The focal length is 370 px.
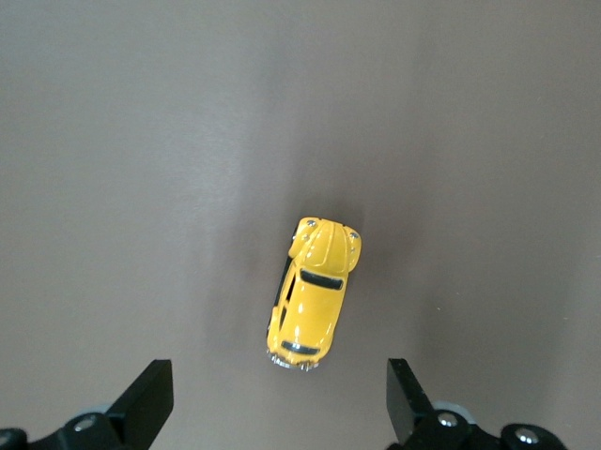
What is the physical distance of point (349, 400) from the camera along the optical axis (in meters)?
0.279

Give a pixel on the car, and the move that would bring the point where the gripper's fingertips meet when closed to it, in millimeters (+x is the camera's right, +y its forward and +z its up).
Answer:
[315,292], offset (17, 56, 24)

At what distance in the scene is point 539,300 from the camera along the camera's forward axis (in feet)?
0.910

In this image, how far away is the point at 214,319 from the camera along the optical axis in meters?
0.263

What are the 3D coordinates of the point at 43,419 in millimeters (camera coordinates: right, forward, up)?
(-190, 264, -140)

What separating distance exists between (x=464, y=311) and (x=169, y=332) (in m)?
0.221

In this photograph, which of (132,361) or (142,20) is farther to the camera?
(132,361)

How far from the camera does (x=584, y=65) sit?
0.256 m

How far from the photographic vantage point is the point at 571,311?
28.0 centimetres

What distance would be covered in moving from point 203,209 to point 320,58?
130mm

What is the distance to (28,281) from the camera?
0.251 meters

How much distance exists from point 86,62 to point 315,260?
19.6 cm

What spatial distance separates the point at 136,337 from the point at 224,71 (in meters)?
0.196

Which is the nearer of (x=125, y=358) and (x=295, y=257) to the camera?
(x=295, y=257)

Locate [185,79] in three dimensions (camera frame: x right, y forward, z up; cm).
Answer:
(-7.8, 24.0, 9.9)

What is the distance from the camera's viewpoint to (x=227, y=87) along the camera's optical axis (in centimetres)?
24.3

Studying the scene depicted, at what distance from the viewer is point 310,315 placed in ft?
0.730

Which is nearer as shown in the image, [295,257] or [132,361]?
[295,257]
